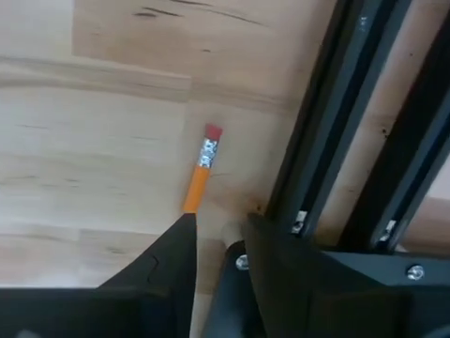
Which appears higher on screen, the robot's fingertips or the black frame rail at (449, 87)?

The black frame rail at (449, 87) is higher in the image.

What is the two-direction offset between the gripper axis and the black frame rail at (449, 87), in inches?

The gripper should go 4.2in right and 1.7in up.

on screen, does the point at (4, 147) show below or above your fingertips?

The point at (4, 147) appears above the fingertips in the 2D image.

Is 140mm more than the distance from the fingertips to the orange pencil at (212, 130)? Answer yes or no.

yes

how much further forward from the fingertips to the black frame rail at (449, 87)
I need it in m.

It's 0.046m.

